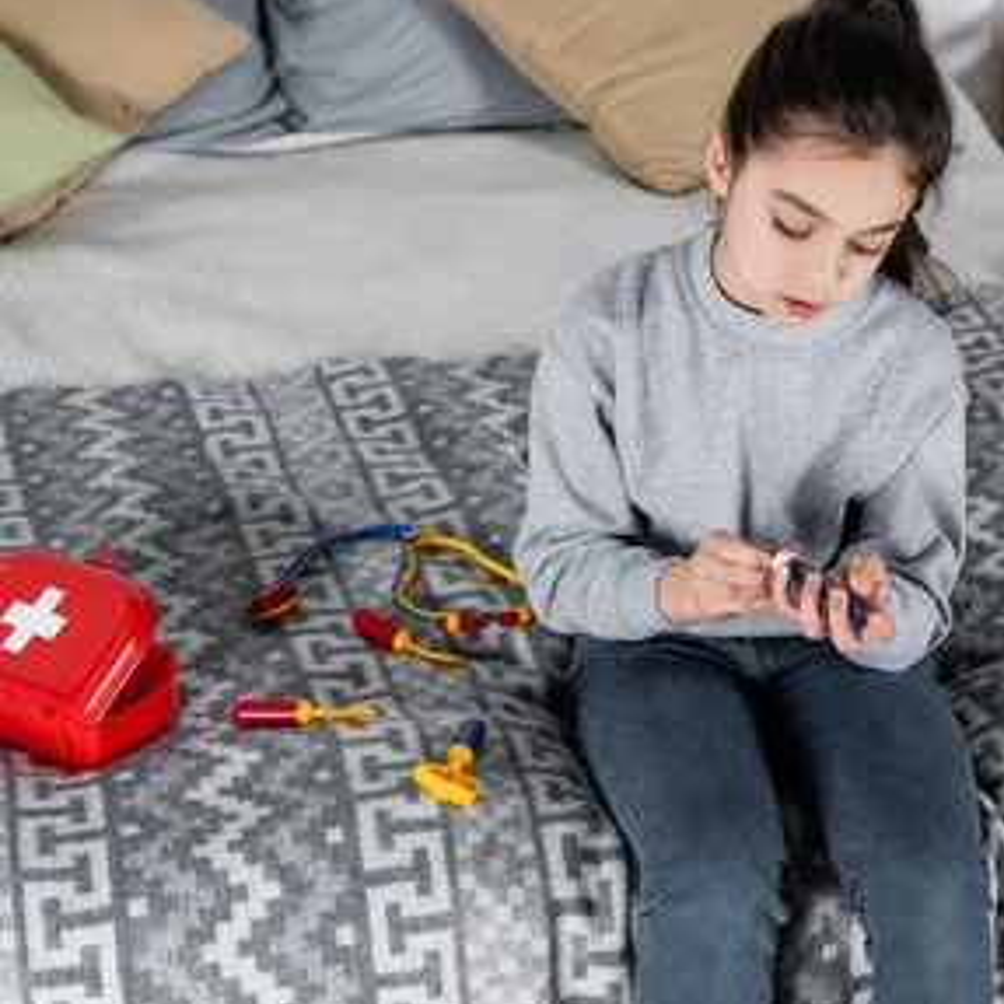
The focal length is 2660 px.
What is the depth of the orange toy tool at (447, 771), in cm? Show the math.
Edges: (467, 719), (467, 809)
Physical span across the line of sight ~ 6.2 cm
Span in pixels = 809 - 719 = 90 px
Depth = focal length * physical span / span in pixels = 2660 * 6.2 / 90 = 183.2 cm
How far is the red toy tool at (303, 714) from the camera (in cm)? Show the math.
Edges: (230, 715), (376, 712)
Physical span across the line of sight ~ 10.5 cm
Span in pixels = sqrt((376 - 230)**2 + (715 - 712)**2) = 146 px
Depth = focal length * physical span / span in pixels = 2660 * 10.5 / 146 = 191.3 cm
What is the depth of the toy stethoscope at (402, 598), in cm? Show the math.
Edges: (287, 568), (533, 620)
Physical span across the line of sight ~ 20.2 cm
Span in pixels = sqrt((533 - 287)**2 + (620 - 568)**2) = 251 px
Depth = focal length * physical span / span in pixels = 2660 * 20.2 / 251 = 214.1 cm
